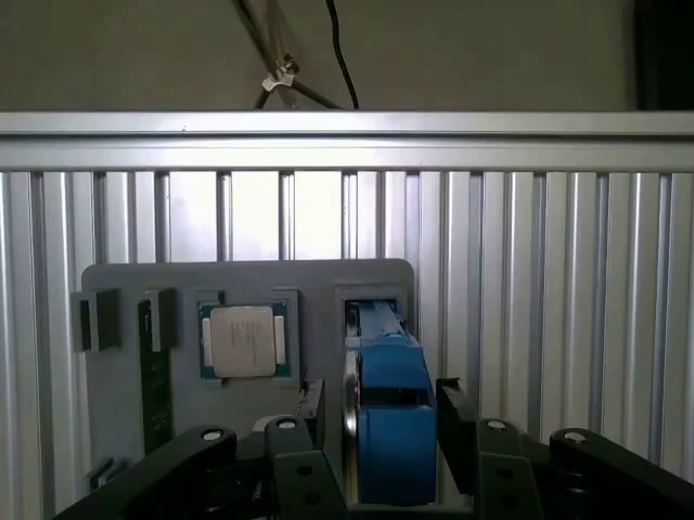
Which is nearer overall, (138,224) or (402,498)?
(402,498)

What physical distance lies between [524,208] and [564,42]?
0.92 metres

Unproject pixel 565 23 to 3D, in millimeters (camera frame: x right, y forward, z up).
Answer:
(493, 957, 545)

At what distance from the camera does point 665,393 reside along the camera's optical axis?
0.888 ft

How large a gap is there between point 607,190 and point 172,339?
0.936 feet

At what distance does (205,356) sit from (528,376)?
0.20 meters

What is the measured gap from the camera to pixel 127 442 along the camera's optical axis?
0.870 feet

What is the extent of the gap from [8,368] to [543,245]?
35.4 centimetres

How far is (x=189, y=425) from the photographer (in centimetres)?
26.4

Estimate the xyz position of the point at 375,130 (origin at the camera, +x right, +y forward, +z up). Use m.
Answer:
(0.016, 0.262, 0.082)

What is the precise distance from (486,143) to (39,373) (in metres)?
0.32

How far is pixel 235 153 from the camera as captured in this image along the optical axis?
0.27m

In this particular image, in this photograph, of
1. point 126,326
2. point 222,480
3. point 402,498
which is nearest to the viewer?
point 222,480

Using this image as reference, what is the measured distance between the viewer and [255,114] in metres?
0.26

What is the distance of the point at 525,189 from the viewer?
26.6cm

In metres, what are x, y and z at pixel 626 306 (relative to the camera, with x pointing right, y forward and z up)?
(0.177, 0.269, -0.028)

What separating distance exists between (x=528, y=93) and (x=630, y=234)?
2.699 feet

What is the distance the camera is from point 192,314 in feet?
0.85

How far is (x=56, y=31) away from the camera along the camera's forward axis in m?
1.00

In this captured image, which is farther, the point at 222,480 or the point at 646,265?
the point at 646,265

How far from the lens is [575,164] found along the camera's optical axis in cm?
26.5

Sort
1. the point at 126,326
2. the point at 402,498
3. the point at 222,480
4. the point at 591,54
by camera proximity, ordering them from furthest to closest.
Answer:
the point at 591,54
the point at 126,326
the point at 402,498
the point at 222,480

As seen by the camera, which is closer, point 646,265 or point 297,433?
point 297,433
